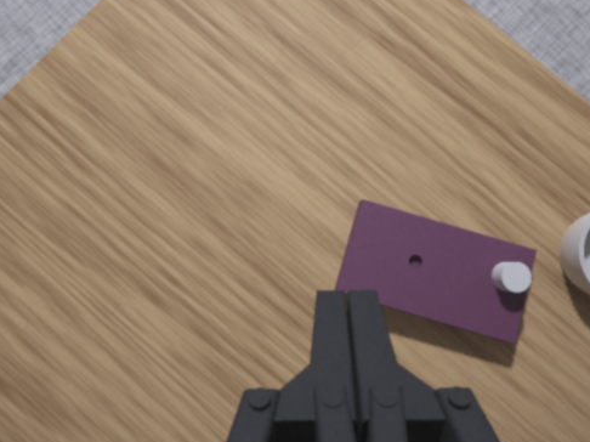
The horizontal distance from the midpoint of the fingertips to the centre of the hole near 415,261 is 4.9 cm.
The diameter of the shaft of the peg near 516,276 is 1.4 cm.
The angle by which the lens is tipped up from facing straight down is 6 degrees.
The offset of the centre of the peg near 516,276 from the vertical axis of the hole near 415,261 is 4.7 cm.
